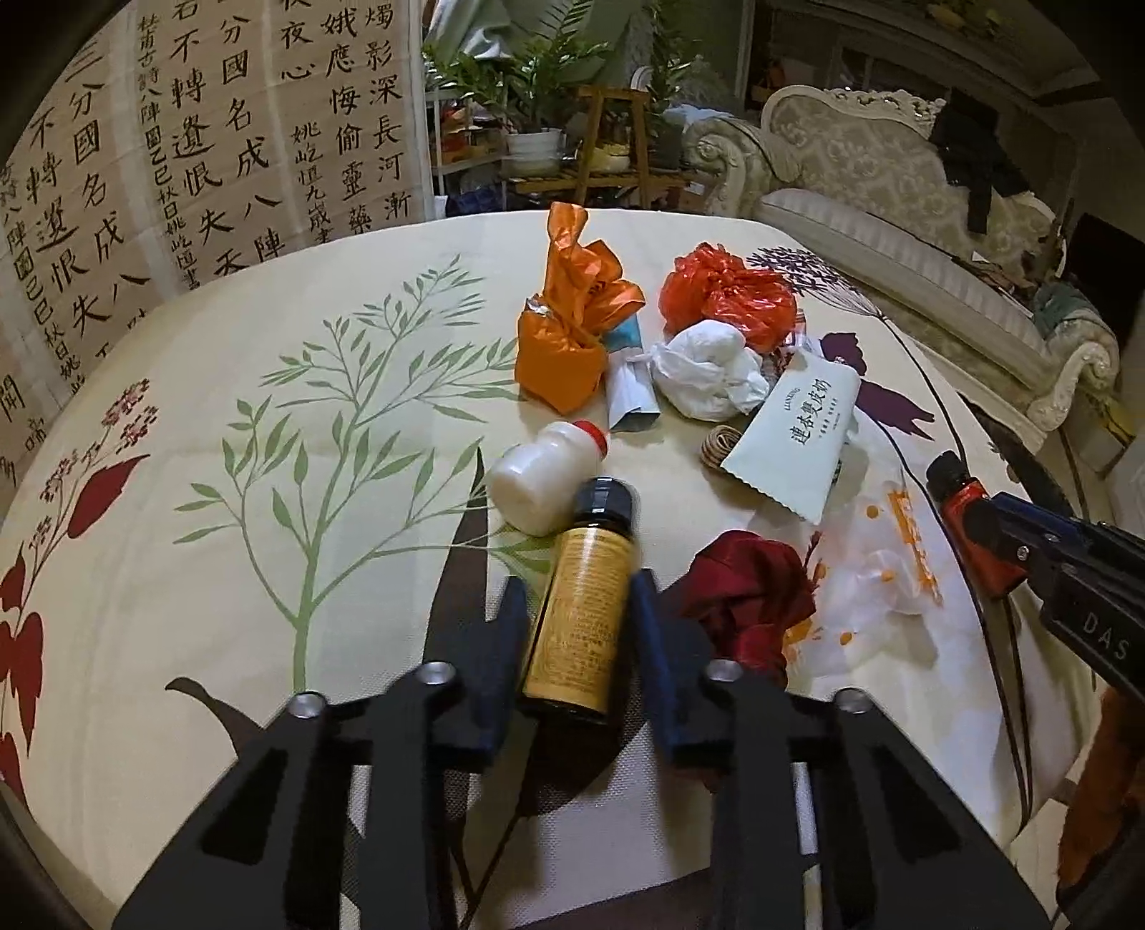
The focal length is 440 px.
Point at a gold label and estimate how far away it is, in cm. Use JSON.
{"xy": [582, 608], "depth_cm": 10.7}
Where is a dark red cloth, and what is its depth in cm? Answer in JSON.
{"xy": [749, 589], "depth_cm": 10.5}
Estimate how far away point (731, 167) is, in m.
1.21
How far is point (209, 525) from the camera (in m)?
0.14
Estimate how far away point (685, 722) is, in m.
0.07
